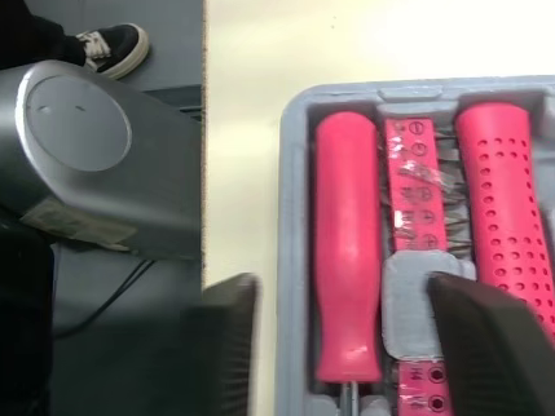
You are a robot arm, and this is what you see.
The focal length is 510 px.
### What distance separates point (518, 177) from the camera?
Around 151 millimetres.

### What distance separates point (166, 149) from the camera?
Around 314 millimetres.

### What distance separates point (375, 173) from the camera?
Around 164 millimetres.

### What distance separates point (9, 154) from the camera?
Around 255 millimetres.

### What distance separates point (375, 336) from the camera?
Around 144 millimetres.

